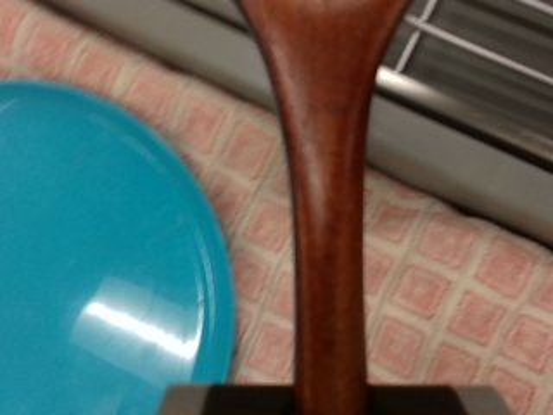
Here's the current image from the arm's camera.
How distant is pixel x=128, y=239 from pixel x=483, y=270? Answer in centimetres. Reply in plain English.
Pixel x=483, y=270 and pixel x=128, y=239 are 13.5 cm apart.
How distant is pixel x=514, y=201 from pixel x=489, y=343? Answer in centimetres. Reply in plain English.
Pixel x=489, y=343 and pixel x=514, y=201 are 5.6 cm apart.
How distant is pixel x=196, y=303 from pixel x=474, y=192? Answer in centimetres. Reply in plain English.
Pixel x=474, y=192 and pixel x=196, y=303 are 11.0 cm apart.
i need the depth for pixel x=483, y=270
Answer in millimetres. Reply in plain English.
Looking through the camera, pixel x=483, y=270 is about 193 mm away.
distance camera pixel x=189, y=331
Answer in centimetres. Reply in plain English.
The distance between the lens and pixel x=189, y=331 is 20.5 cm.
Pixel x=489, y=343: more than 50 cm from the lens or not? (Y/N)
N
